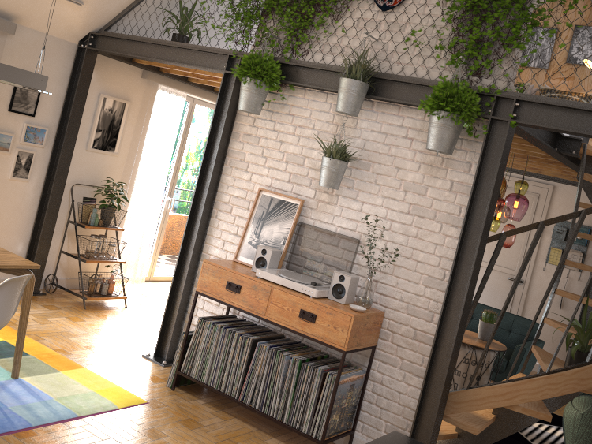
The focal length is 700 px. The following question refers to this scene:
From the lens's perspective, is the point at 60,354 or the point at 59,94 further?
the point at 59,94

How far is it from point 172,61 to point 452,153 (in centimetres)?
265

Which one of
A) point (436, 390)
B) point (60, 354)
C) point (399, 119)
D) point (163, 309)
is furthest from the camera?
point (163, 309)

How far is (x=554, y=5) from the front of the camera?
8807mm

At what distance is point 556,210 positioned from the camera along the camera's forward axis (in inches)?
342

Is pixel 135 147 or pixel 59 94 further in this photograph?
pixel 135 147

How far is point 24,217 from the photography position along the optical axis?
657cm

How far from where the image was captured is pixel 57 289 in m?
7.07

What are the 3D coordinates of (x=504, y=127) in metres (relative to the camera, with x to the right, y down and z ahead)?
(1.31, -0.59, 4.31)

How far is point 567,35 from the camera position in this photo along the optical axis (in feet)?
28.6

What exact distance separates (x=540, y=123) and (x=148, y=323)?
407 centimetres

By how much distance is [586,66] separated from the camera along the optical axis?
28.1 feet

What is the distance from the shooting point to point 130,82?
715cm

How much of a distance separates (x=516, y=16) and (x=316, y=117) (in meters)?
1.58

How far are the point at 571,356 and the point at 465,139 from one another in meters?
1.54

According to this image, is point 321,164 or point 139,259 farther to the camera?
point 139,259

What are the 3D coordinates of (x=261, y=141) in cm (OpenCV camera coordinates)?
(-26, -62, 538)

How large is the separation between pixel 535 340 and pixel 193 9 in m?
4.09

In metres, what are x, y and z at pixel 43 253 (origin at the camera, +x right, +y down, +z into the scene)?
(-2.36, 0.29, 6.63)

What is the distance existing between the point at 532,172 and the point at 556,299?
1.62 meters

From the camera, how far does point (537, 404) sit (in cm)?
450

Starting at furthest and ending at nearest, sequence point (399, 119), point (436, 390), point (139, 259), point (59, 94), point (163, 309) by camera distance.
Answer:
1. point (139, 259)
2. point (163, 309)
3. point (59, 94)
4. point (399, 119)
5. point (436, 390)

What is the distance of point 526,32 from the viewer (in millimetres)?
4275
